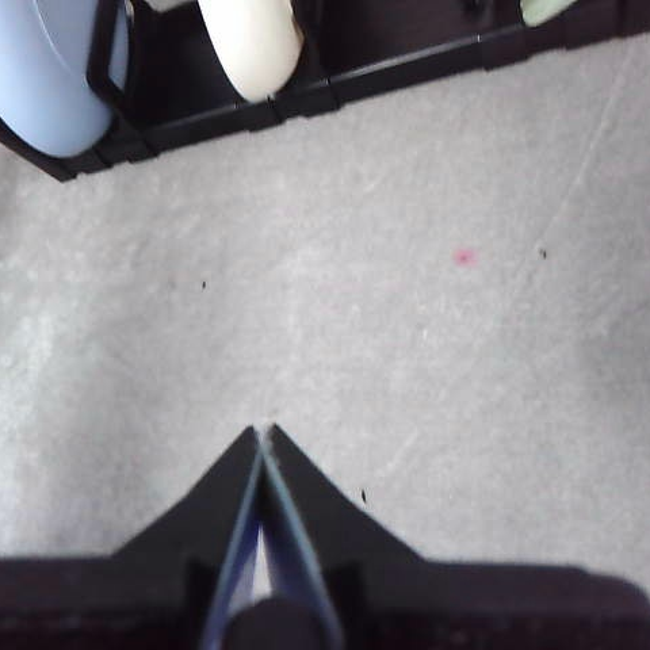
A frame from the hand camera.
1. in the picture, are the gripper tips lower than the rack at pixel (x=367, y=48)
Yes
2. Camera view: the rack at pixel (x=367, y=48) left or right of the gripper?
Right
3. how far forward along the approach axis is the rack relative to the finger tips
~302 millimeters
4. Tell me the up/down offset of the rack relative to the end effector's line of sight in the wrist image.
Up: 94 millimeters
